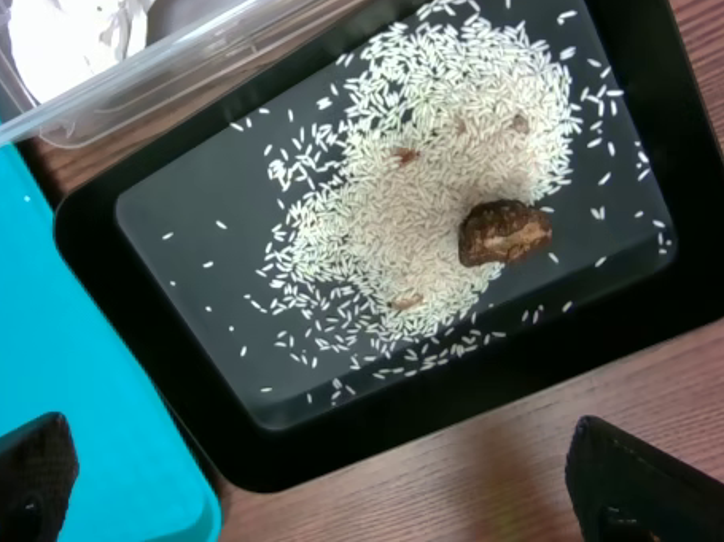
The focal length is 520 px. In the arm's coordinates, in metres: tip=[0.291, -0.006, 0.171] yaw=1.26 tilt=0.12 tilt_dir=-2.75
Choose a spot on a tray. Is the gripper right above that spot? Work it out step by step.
Tray: at (158, 223)
Going straight down, the gripper lands at: (348, 209)
Offset right in the picture ~ -0.102 m
Offset up in the picture ~ -0.011 m
Picture right, in the arm's axes = (cos(yaw), sin(yaw)) = (cos(1.26), sin(1.26)) = (0.306, 0.952)
Picture up, in the arm's axes = (-sin(yaw), cos(yaw)) = (-0.952, 0.306)
Move = offset right * picture right + offset up * picture up = -0.102 * (0.306, 0.952) + (-0.011) * (-0.952, 0.306) = (-0.021, -0.100) m
Goal = tip + move = (0.291, -0.006) + (-0.021, -0.100) = (0.270, -0.106) m
Distance to move = sqrt((-0.021)**2 + (-0.100)**2) = 0.102 m
Lined up (within 0.02 m)? 0.102 >= 0.02, so no
